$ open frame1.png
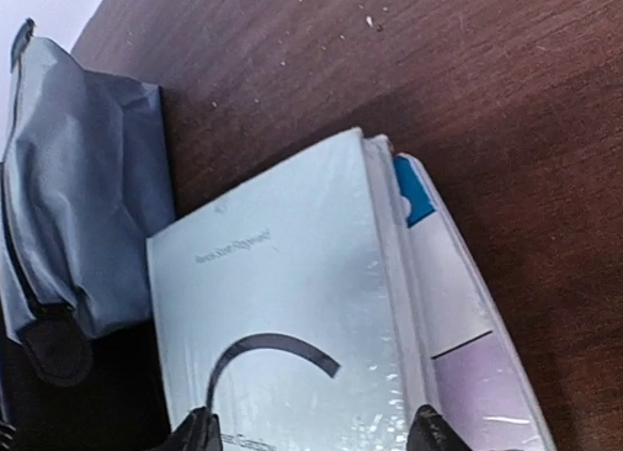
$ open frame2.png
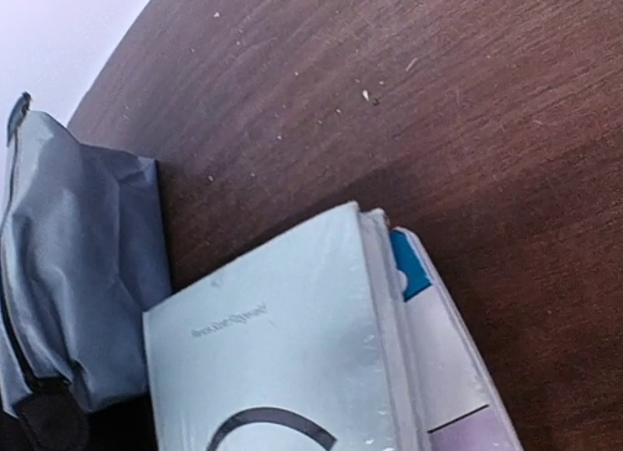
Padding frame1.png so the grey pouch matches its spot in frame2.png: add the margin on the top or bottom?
Top.
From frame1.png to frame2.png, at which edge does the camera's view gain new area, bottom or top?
Top.
